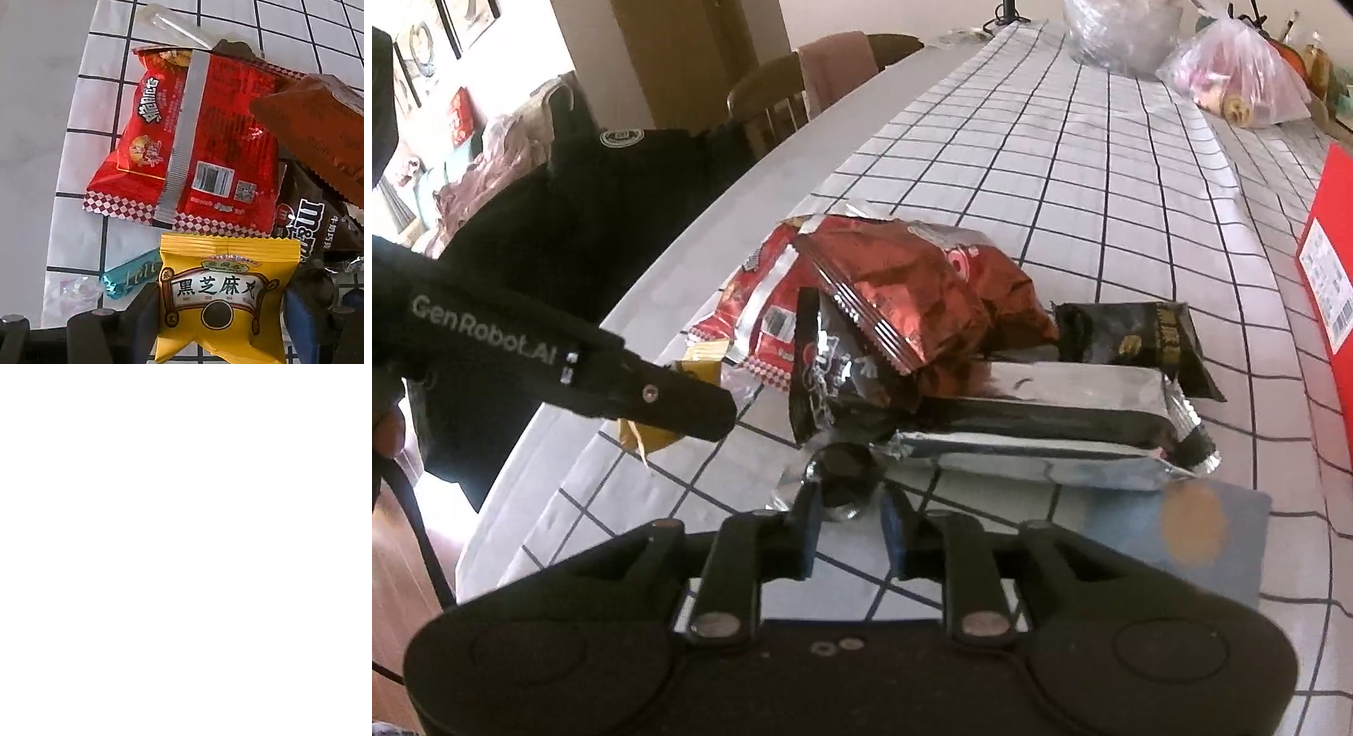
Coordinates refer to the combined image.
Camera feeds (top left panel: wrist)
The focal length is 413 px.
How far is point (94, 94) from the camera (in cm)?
22.4
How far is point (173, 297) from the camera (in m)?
0.142
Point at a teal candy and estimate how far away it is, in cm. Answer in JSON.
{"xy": [129, 273], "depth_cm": 17.7}
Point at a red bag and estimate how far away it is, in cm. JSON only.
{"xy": [194, 135], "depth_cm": 20.0}
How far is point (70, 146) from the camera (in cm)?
20.7
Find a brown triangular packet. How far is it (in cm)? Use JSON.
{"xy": [337, 135], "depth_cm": 19.0}
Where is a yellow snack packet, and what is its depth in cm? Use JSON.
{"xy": [221, 306], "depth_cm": 14.1}
